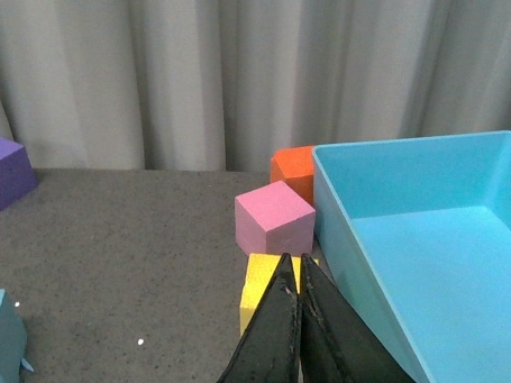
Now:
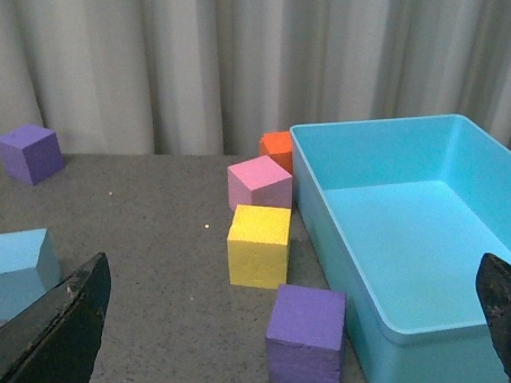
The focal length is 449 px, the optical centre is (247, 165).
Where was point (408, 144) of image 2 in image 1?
[449, 164]
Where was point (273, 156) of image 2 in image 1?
[290, 182]
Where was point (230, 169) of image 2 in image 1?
[238, 199]
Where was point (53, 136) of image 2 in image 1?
[21, 151]
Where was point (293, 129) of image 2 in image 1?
[316, 150]
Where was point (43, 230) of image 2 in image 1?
[0, 290]
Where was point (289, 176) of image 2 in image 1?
[311, 211]
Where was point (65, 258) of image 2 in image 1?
[33, 317]
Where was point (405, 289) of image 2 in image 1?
[463, 361]
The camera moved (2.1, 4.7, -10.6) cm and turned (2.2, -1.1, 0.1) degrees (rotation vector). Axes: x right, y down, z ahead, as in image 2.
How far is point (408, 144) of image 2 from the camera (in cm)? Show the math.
In image 1: (449, 164)
Lens distortion: small
With the camera's turn undone = (449, 164) rotated by (-2.2, 1.1, -0.1) degrees = (460, 181)
Shift in x = 460 - 408 = 52 px
Pixels from centre = 460 - 247 = 213 px
Depth = (focal length * move right - pixels from centre * move ahead) / shift = (449 * 2.1 - 213 * (-10.6)) / 52 = (942.9 - (-2257.8)) / 52 = 3200.7 / 52 = 61.6 cm
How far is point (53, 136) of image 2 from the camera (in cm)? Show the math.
In image 1: (21, 151)
Lens distortion: small
With the camera's turn undone = (21, 151) rotated by (-2.2, 1.1, -0.1) degrees = (32, 169)
Shift in y = 169 - 136 = 33 px
Pixels from centre = 169 - 165 = 4 px
Depth = (focal length * move down - pixels from centre * move ahead) / shift = (449 * 4.7 - 4 * (-10.6)) / 33 = (2110.3 - (-42.4)) / 33 = 2152.7 / 33 = 65.2 cm
